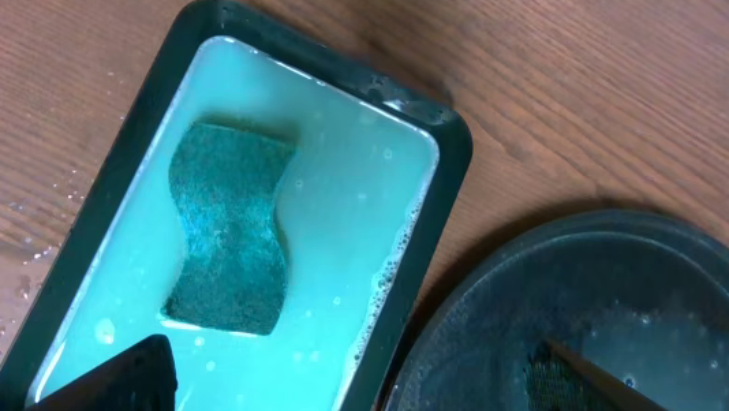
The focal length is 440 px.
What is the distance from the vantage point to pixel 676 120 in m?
0.361

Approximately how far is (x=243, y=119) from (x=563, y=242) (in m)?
0.234

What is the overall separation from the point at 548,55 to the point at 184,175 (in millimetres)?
272

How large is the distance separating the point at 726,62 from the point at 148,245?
1.539 feet

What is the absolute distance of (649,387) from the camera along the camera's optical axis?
0.340 metres

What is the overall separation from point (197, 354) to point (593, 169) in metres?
0.308

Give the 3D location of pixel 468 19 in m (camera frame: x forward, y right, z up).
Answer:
(0.322, 0.075, 0.134)

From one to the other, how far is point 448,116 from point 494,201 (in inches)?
3.17

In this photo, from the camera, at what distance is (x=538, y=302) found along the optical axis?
0.317 m

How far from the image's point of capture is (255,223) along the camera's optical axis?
0.862 ft

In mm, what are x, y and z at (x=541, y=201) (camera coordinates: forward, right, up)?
(329, 129, 3)

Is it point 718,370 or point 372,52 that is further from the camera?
point 718,370

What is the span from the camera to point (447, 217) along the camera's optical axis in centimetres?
28.2

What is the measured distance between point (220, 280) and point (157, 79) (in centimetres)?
12.6

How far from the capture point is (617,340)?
1.101ft

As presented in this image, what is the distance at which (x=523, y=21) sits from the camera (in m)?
0.332

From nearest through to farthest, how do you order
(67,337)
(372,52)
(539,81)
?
(67,337)
(372,52)
(539,81)

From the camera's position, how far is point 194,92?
269 mm

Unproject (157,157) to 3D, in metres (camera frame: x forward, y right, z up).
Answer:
(0.264, -0.125, 0.029)

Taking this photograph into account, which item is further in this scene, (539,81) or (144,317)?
(539,81)

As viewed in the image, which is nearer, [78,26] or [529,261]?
[78,26]

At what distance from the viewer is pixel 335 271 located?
28.6 centimetres

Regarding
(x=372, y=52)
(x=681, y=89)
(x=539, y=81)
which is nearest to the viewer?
(x=372, y=52)
